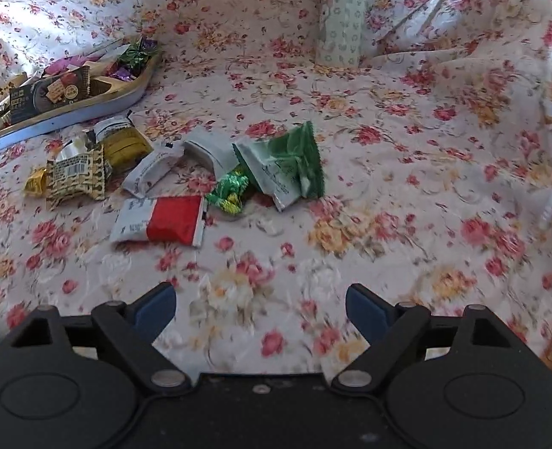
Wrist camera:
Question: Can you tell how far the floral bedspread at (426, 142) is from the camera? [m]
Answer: approx. 0.287 m

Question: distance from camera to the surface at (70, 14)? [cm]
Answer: approx. 37.0 cm

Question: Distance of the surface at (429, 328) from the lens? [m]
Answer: approx. 0.079 m

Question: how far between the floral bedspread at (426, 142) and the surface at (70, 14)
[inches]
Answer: approx. 22.7 in

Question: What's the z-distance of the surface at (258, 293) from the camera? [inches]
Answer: approx. 8.0 in

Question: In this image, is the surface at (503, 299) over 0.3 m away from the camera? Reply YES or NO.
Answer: NO

